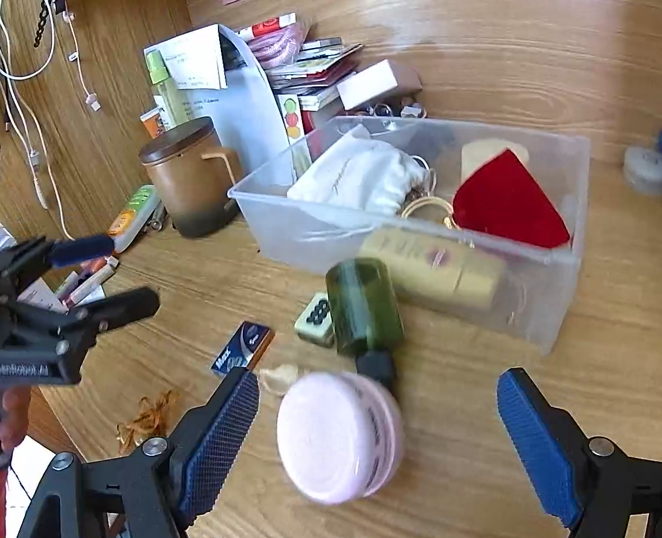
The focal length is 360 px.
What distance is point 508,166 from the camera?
0.673ft

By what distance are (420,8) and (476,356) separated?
375 mm

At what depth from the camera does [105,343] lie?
29.8 centimetres

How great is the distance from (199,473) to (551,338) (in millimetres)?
194

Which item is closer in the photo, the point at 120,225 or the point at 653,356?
the point at 653,356

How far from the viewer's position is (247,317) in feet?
0.908

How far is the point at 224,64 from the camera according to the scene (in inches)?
13.60

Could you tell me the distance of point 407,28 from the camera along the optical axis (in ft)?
1.136

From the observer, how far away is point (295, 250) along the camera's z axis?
285 mm

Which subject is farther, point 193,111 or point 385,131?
point 193,111

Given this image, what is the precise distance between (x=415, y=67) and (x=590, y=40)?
0.213 m

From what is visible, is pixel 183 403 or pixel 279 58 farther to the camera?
pixel 279 58

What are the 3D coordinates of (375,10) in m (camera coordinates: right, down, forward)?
(0.042, -0.313, 0.347)

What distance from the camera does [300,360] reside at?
0.765 ft

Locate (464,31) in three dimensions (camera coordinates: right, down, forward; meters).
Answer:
(0.140, -0.271, 0.316)

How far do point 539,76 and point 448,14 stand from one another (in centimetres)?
12.4

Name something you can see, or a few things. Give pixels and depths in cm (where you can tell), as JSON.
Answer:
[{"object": "pink round case", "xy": [338, 438], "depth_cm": 13.3}, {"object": "red pouch", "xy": [504, 203], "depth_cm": 21.7}, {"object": "mahjong tile", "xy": [315, 319], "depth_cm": 23.5}, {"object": "blue packet", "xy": [243, 348], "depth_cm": 24.3}, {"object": "clear plastic bin", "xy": [562, 302]}, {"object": "white pouch", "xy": [364, 174], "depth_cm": 30.8}]

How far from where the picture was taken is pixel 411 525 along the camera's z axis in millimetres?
138
